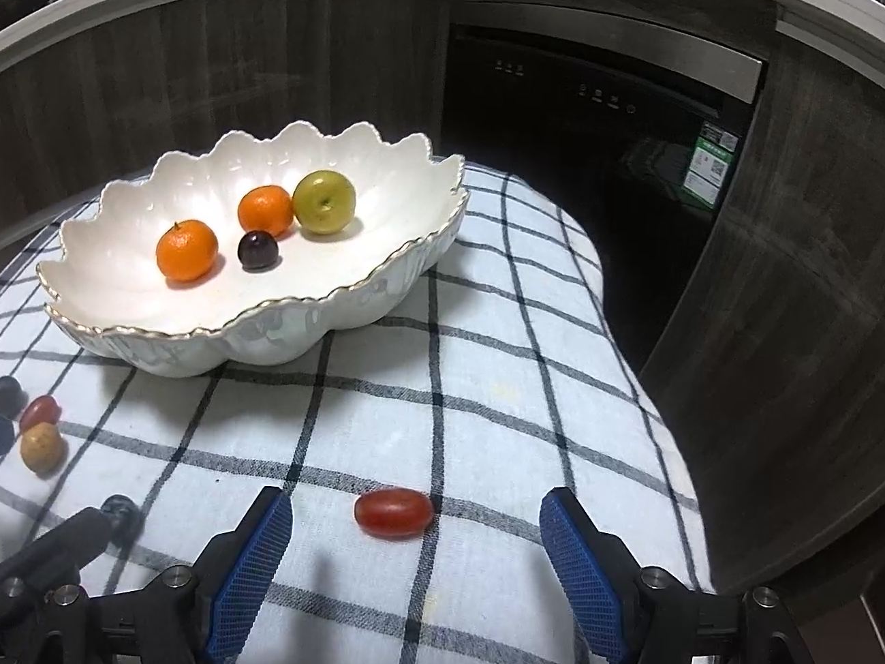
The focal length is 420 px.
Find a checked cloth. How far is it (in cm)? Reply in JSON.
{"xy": [477, 384], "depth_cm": 20.7}
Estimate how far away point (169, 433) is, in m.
0.181
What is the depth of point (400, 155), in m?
0.293
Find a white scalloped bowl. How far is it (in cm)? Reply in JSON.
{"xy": [272, 336], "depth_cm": 15.7}
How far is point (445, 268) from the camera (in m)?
0.279
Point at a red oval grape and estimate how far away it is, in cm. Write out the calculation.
Position in the image: (394, 513)
Opposite edges: (353, 514), (434, 514)
Size in pixels = 434 - 353 = 81 px
Physical size ≈ 3.0 cm
Distance from the camera = focal length × physical size / size in pixels = 420 × 3.0 / 81 = 15.6 cm
